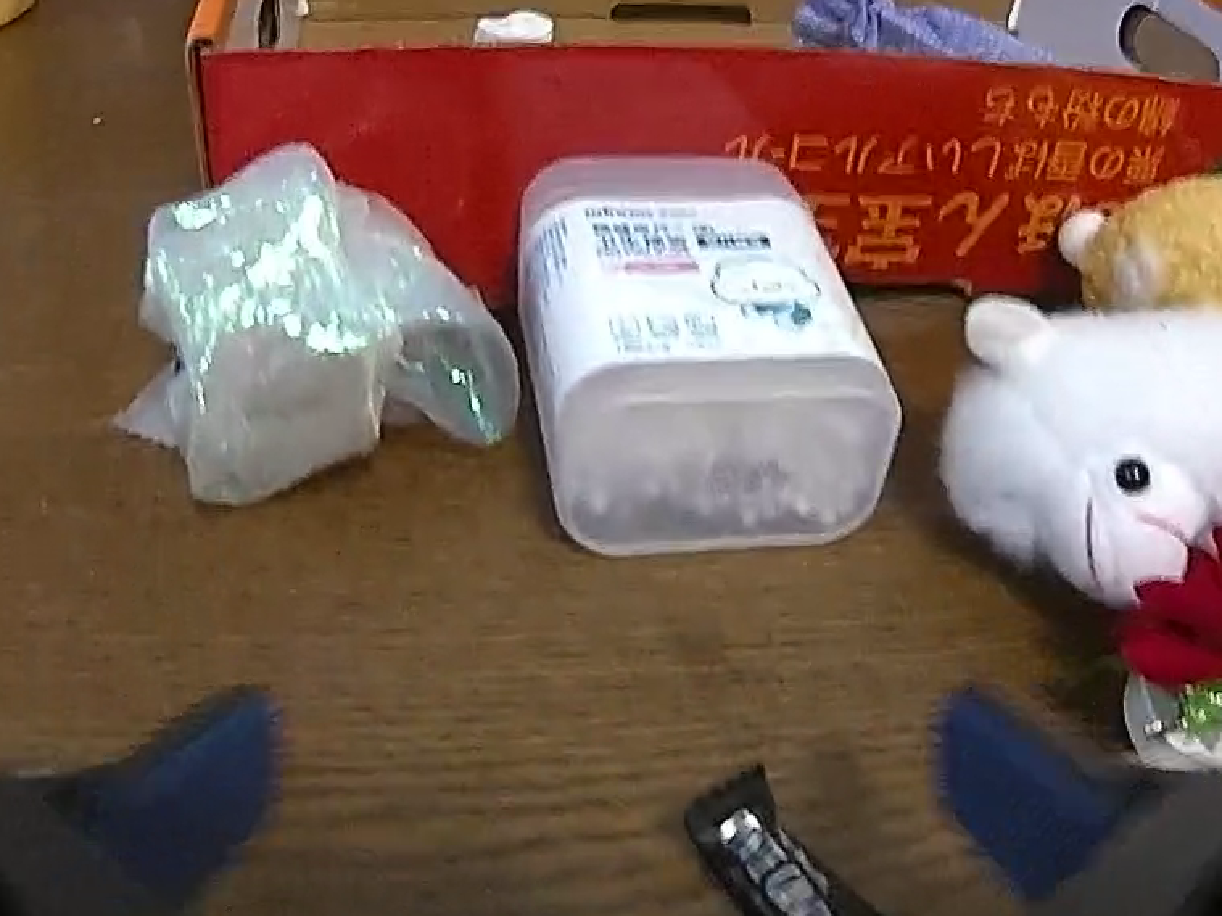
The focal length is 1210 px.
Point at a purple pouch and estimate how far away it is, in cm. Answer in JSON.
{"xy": [902, 15], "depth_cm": 37.8}
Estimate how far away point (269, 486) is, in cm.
22.8
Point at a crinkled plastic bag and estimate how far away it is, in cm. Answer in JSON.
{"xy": [298, 342], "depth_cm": 20.6}
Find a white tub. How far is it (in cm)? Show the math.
Location: (701, 358)
Endpoints: (530, 362), (873, 342)
Size in the image = √((873 - 530)² + (362 - 342)²) = 344 px
Real size ≈ 6.3 cm
Distance from the camera = focal length · real size / size in the image = 1210 · 6.3 / 344 = 22.2 cm
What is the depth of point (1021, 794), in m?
0.12
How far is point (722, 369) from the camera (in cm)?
21.2
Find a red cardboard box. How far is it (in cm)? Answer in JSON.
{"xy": [781, 132], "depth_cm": 26.8}
